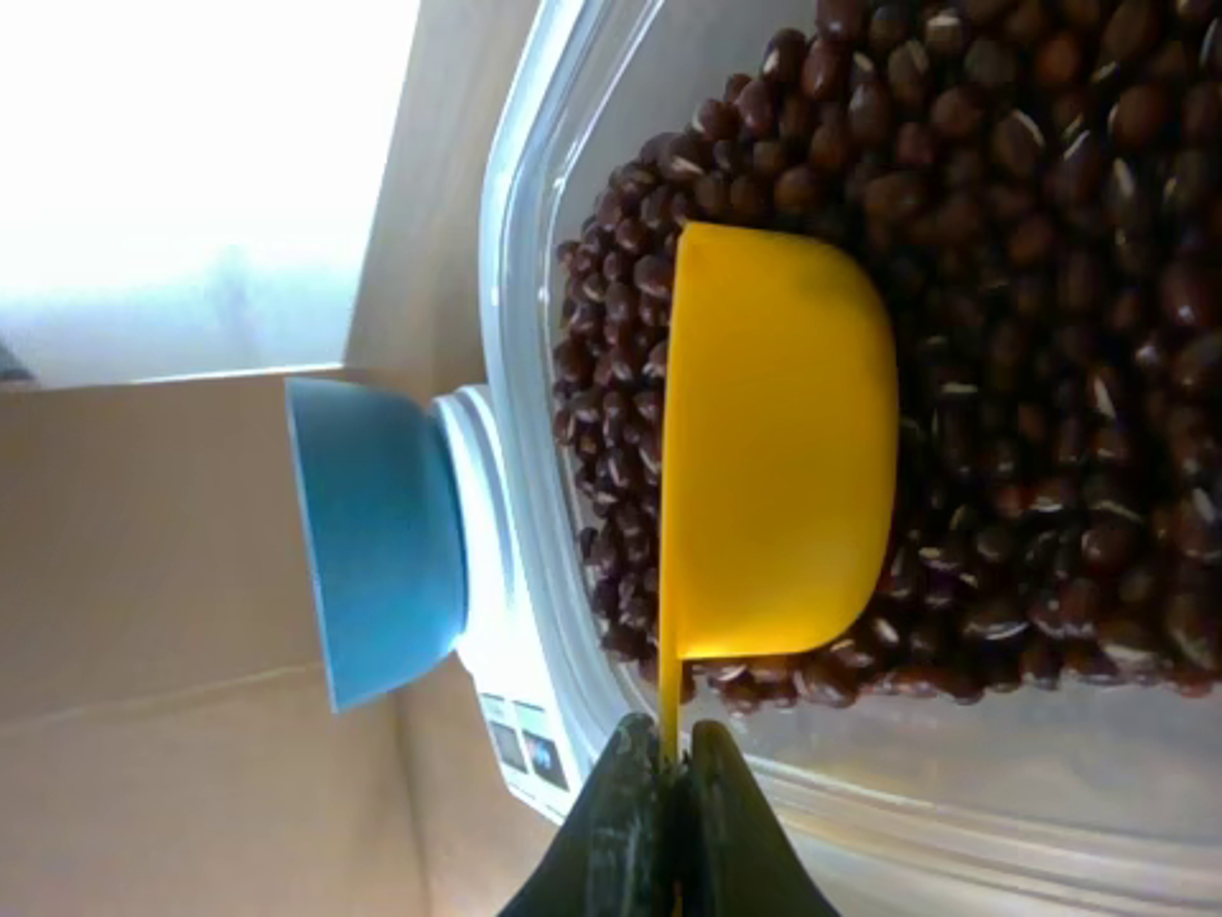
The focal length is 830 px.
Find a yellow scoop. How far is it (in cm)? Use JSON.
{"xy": [780, 398], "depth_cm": 10.1}
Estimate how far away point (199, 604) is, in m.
1.065
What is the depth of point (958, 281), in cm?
9.9
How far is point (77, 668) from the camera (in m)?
1.004
